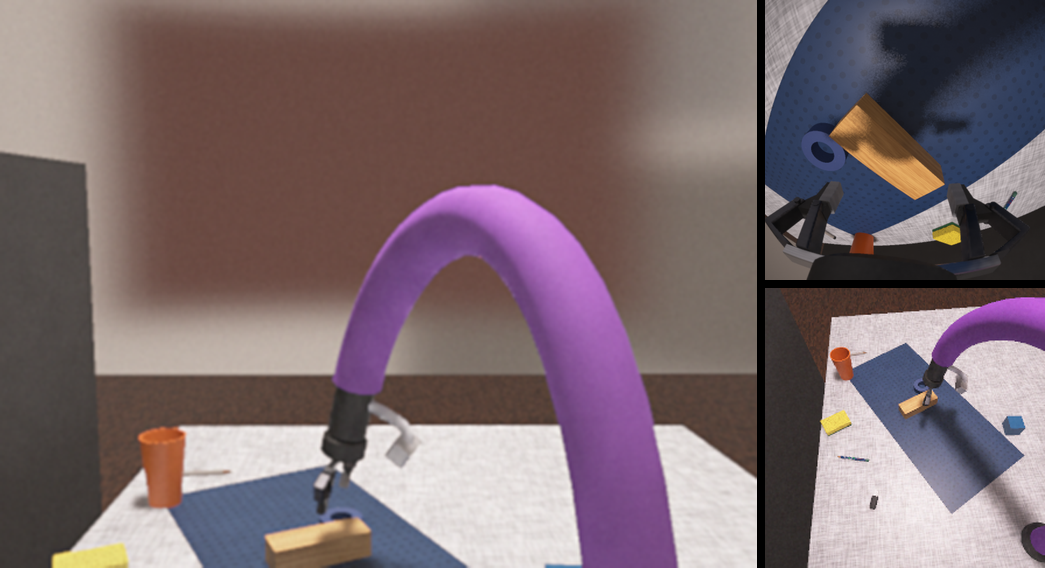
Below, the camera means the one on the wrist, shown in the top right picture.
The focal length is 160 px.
- Depth reading at the sponge near (947, 233)?
A. 14.6 cm
B. 29.1 cm
C. 115.6 cm
D. 58.0 cm
- B. 29.1 cm
- Estimate the camera's range to the pen near (1010, 200).
A. 14.0 cm
B. 25.8 cm
C. 7.6 cm
- B. 25.8 cm
- Less than 27 cm from the camera: is that where the block near (887, 148) is?
A. No
B. Yes
- B. Yes
- Tell me the distance from the viewpoint to point (810, 70).
A. 13.8 cm
B. 6.5 cm
C. 29.3 cm
- A. 13.8 cm
- Point (919, 200) is how far from the camera?
A. 43.1 cm
B. 25.3 cm
- B. 25.3 cm
